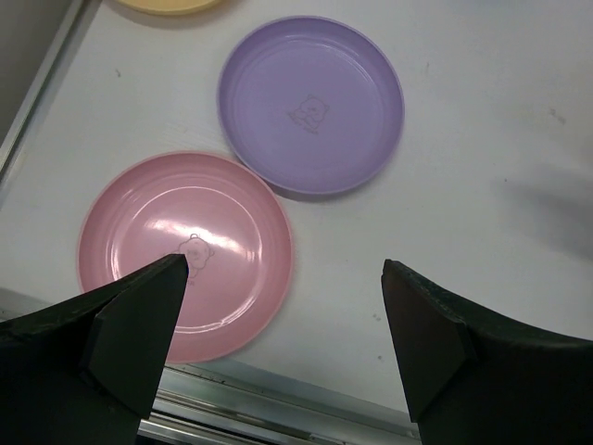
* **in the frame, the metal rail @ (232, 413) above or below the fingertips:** below
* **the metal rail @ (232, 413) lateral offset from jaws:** 0.057 metres left
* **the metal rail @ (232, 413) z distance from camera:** 0.354 metres
